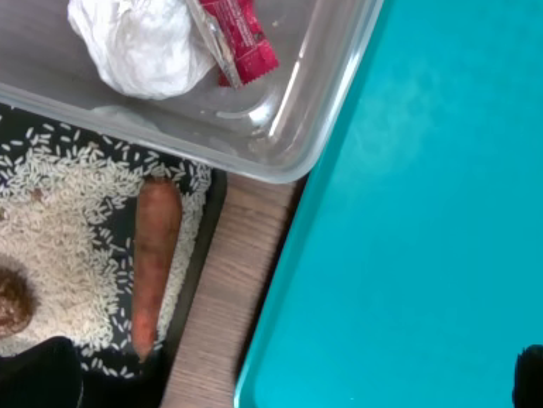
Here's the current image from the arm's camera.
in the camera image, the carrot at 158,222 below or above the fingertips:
above
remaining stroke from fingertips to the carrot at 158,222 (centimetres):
17.0
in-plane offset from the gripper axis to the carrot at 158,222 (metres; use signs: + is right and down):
[-0.084, 0.060]
